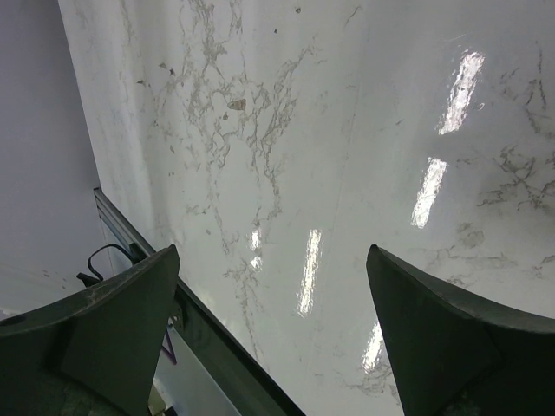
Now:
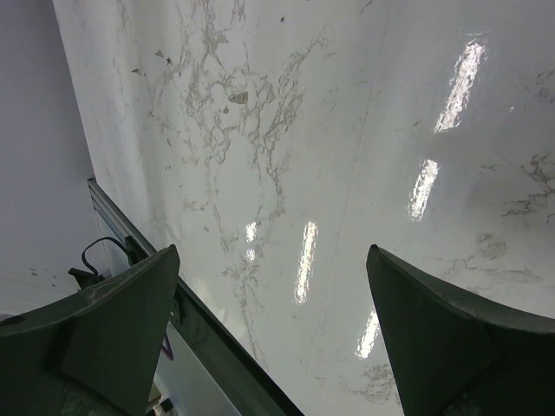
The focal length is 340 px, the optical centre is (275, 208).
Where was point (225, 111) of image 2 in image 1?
[225, 117]
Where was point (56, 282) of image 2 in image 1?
[66, 284]
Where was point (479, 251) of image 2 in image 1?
[460, 240]
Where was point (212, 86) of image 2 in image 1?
[212, 94]
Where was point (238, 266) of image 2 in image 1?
[239, 267]
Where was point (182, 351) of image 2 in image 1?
[185, 355]
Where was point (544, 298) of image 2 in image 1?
[519, 282]
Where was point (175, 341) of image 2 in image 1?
[178, 345]
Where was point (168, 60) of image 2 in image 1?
[171, 71]
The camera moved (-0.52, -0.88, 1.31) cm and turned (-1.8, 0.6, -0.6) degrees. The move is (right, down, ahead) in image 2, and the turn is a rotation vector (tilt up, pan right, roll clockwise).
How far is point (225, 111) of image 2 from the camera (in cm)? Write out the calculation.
Match in image 1: (225, 117)
Lens distortion: small
Without the rotation = (225, 117) rotated by (1.8, -0.6, 0.6) degrees = (222, 105)
Parallax in y = 105 - 111 = -6 px, too small to triangulate
Estimated depth ~ 27.8 cm
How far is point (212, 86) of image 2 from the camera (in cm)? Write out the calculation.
Match in image 1: (212, 94)
Lens distortion: small
Without the rotation = (212, 94) rotated by (1.8, -0.6, 0.6) degrees = (209, 81)
Parallax in y = 81 - 86 = -5 px, too small to triangulate
Estimated depth ~ 28.1 cm
